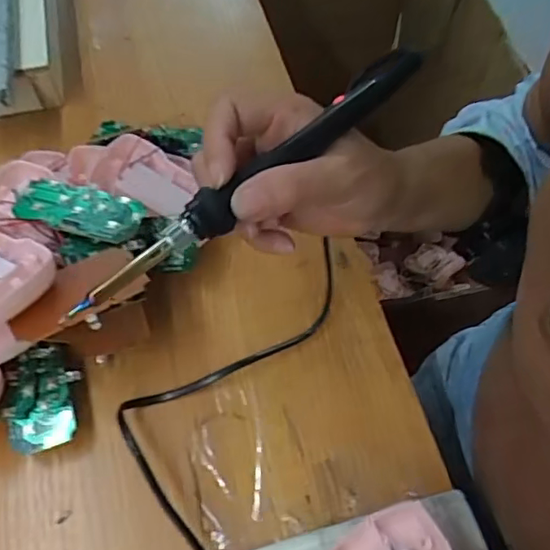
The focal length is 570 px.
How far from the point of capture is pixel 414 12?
3.845 ft

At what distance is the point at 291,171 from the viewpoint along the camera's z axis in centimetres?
25.9

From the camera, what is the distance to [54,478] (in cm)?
33.1

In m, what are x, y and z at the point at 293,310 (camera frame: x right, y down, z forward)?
(0.013, 0.024, 0.393)

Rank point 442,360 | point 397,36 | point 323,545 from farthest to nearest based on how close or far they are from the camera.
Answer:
1. point 397,36
2. point 442,360
3. point 323,545

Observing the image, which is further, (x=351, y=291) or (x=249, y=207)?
(x=351, y=291)

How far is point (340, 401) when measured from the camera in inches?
14.10

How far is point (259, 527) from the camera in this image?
0.32 metres

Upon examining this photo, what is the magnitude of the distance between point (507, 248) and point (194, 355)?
21.1cm

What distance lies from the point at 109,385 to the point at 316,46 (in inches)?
39.04

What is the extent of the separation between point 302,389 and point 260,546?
0.308 ft

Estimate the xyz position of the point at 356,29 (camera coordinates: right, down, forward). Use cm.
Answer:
(16.8, -50.3, 117.2)

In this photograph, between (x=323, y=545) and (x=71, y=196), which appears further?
(x=71, y=196)

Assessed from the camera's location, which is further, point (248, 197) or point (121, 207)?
point (121, 207)

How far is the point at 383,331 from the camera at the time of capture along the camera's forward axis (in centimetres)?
37.5

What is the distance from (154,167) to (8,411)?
0.18 metres

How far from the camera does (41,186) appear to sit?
1.161ft

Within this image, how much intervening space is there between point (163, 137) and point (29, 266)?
17.4 centimetres

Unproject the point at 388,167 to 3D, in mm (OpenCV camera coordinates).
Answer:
(57, -54, 288)

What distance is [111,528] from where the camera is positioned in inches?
12.55

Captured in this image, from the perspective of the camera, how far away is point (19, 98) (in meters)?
0.46

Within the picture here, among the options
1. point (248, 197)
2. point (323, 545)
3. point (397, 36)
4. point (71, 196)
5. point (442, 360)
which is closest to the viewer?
point (248, 197)

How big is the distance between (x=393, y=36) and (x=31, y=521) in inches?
45.90
